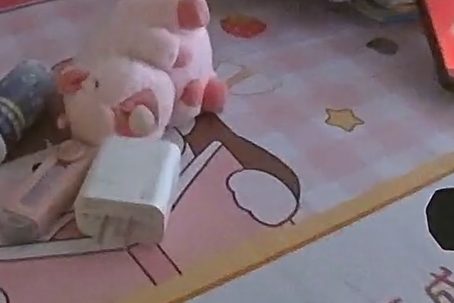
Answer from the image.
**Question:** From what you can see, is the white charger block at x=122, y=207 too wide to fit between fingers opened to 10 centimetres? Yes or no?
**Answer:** no

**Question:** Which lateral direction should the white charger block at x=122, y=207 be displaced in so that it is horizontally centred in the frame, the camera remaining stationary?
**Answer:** right

